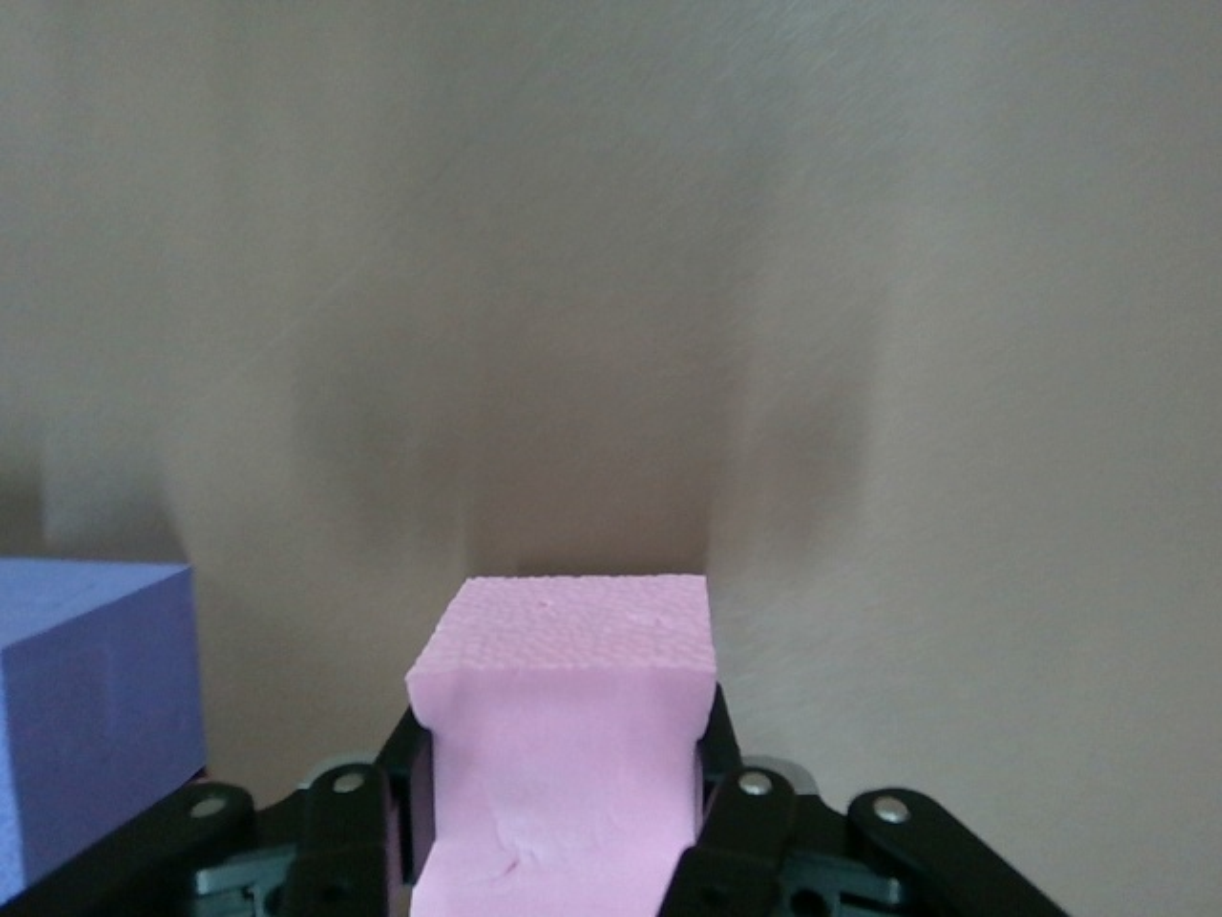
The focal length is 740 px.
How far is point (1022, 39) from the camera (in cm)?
16.7
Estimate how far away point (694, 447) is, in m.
0.187
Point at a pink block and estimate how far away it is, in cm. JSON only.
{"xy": [562, 688], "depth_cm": 12.9}
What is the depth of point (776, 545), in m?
0.188
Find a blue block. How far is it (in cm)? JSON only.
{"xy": [100, 658], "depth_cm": 17.4}
